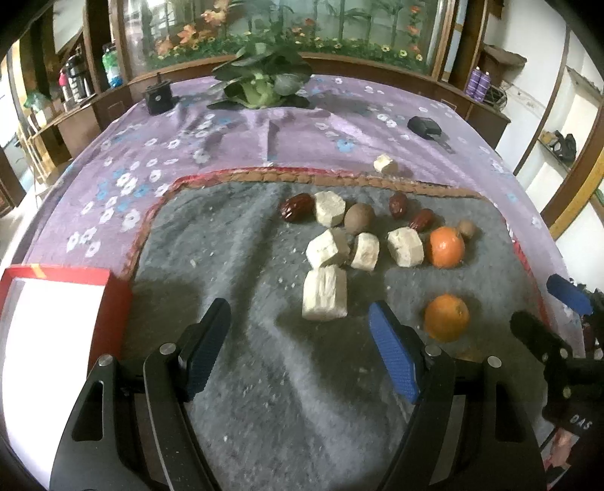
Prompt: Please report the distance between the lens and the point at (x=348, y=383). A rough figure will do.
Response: 12 centimeters

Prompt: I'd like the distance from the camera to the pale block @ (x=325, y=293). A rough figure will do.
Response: 13 centimeters

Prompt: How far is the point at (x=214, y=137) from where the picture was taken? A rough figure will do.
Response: 27 centimeters

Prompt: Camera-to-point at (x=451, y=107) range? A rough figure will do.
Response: 99 centimeters

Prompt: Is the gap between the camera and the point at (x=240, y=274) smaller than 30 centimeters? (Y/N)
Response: Y

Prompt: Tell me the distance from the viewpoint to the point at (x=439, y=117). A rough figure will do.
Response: 40 centimeters

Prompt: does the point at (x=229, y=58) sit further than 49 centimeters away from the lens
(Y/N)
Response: Y

